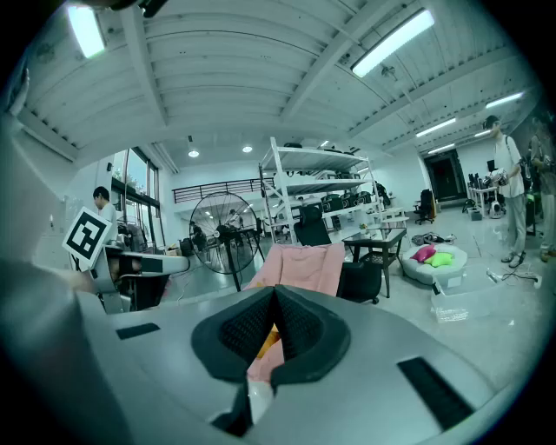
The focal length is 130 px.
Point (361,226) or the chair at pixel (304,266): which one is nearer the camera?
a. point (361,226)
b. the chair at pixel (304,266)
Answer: b.
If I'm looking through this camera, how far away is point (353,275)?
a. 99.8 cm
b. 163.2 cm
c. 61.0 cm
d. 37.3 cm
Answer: a.
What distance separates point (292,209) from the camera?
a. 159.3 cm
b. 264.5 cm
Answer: a.
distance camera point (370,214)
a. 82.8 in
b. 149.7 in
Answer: a.
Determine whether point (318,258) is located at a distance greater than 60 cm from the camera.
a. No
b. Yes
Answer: b.
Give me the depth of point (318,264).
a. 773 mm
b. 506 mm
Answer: a.
